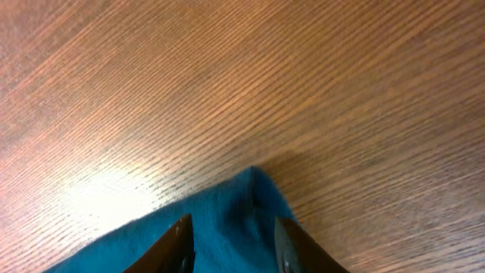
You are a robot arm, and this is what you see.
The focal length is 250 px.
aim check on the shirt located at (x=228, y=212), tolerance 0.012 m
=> no
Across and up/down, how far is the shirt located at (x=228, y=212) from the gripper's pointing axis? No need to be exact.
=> left 0.01 m and down 0.03 m
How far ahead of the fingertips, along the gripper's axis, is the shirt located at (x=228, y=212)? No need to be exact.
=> 0.04 m
